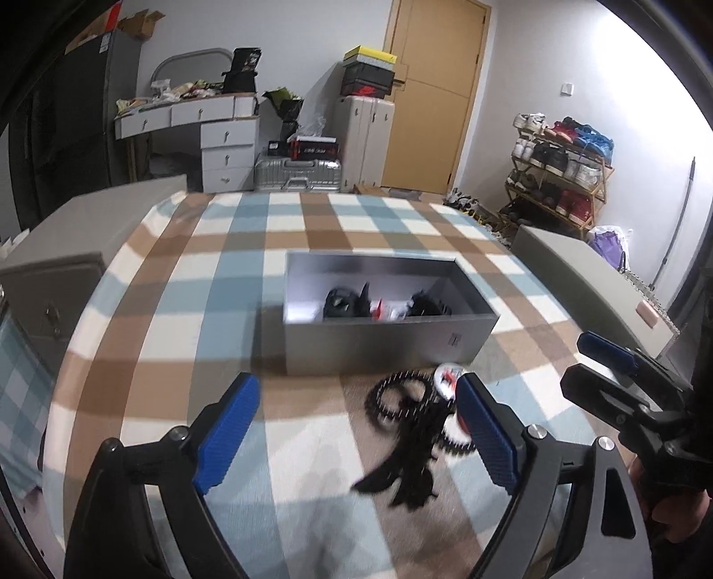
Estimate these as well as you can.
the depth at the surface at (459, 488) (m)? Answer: Around 0.159 metres
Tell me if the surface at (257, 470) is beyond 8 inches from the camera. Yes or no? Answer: No
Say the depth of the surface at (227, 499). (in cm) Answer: Around 13.1 centimetres
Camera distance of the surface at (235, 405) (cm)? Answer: Around 8.8 centimetres
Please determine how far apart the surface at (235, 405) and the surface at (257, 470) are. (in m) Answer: Around 0.102 metres
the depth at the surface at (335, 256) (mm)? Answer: Around 259 millimetres
